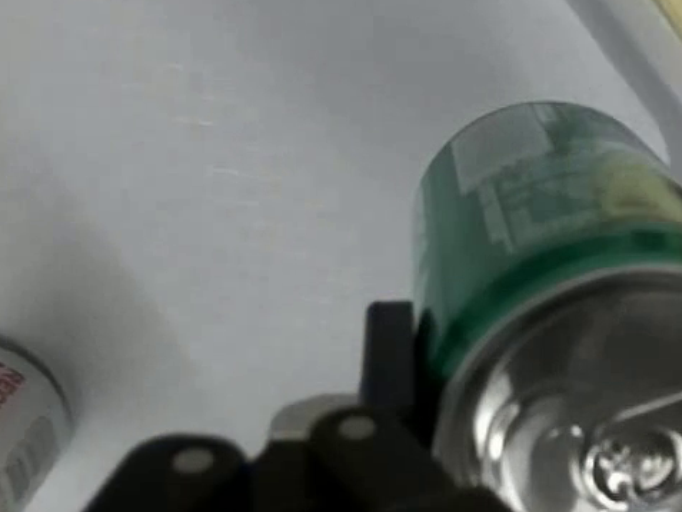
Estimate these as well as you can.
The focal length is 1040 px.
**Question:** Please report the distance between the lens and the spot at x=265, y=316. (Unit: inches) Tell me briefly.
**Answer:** The camera is separated from the spot at x=265, y=316 by 13.6 in.

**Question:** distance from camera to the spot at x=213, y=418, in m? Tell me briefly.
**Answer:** From the viewpoint of this photo, the spot at x=213, y=418 is 0.366 m away.

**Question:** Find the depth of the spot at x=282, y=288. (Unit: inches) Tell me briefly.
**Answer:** The distance from the camera to the spot at x=282, y=288 is 13.4 in.

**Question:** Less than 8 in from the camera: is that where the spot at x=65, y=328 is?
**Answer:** no

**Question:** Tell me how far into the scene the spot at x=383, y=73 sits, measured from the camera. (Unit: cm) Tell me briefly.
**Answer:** Measured from the camera, the spot at x=383, y=73 is 30.3 cm away.

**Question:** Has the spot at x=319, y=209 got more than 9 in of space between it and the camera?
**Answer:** yes

